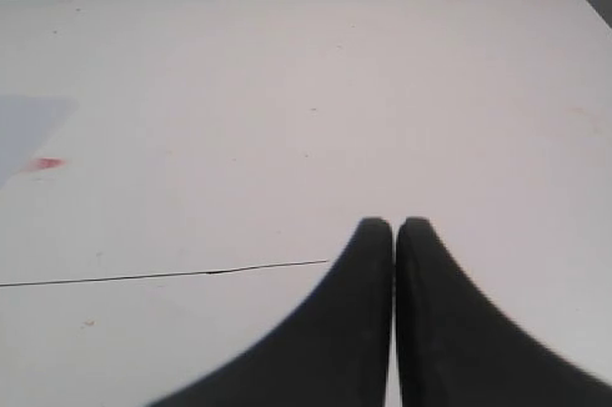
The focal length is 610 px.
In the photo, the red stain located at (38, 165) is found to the left of the gripper.
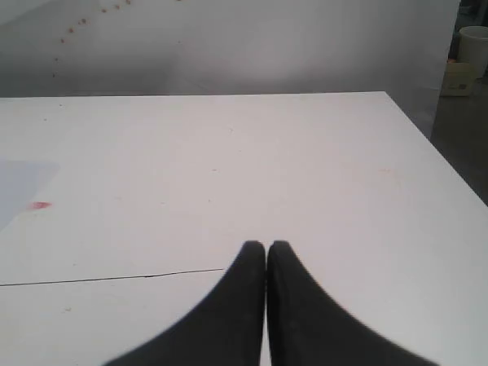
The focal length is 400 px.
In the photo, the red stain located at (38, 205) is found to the left of the gripper.
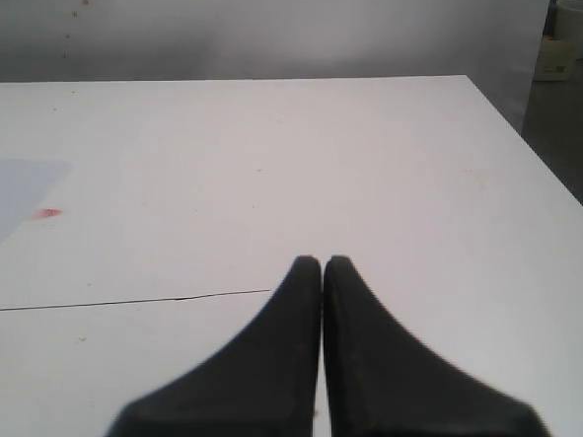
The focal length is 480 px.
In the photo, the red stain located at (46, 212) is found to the left of the gripper.
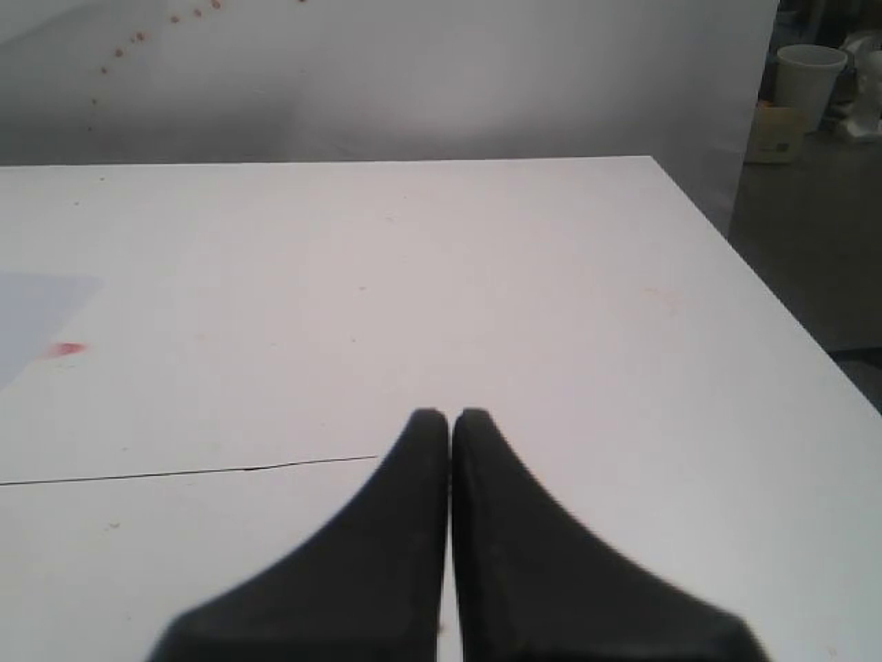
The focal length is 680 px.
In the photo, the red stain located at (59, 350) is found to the left of the gripper.
